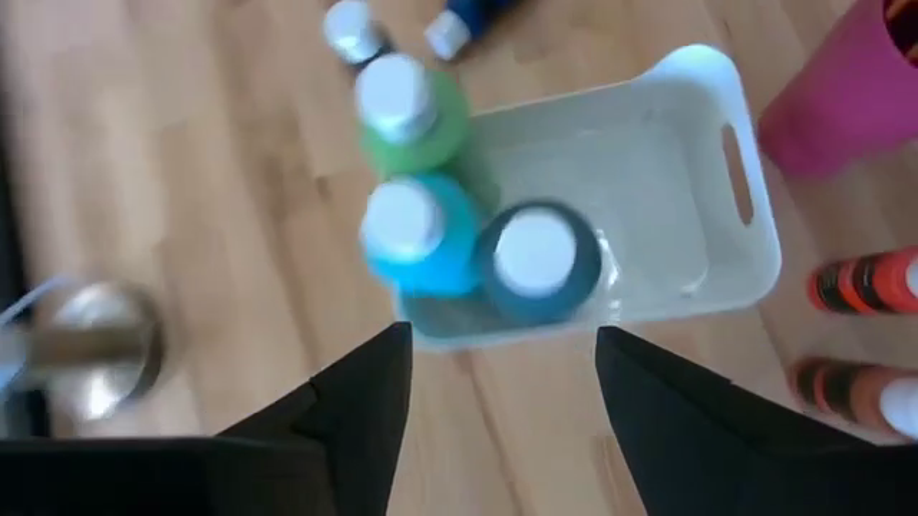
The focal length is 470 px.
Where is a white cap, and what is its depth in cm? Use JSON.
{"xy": [537, 242], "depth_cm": 15.8}
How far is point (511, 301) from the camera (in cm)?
18.5
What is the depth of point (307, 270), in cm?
35.3
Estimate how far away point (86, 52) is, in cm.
41.4
